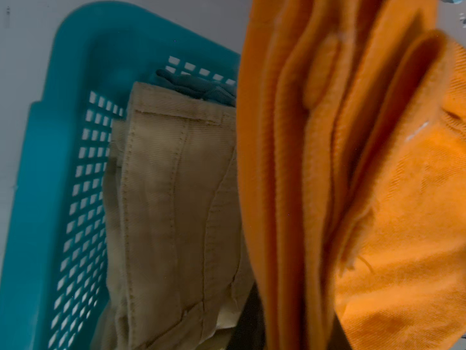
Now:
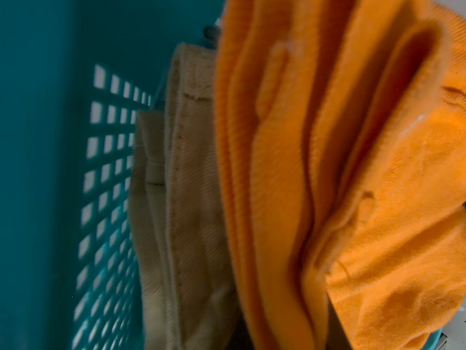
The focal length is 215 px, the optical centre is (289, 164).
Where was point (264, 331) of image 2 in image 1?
on the gripper
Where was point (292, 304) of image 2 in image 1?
on the gripper
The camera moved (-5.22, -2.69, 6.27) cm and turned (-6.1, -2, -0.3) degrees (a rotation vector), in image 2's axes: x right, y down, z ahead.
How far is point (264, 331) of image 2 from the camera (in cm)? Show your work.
Match in image 1: it moves with the camera, so can't triangulate
Depth ≈ 5.7 cm
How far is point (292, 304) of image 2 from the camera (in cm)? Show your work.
Match in image 1: it moves with the camera, so can't triangulate
Depth ≈ 6.1 cm
